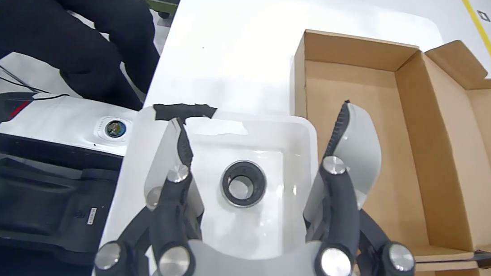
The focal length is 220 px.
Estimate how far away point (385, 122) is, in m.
0.367
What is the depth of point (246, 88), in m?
0.363
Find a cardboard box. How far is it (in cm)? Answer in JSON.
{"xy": [450, 193], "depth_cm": 28.0}
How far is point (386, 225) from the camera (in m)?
0.300
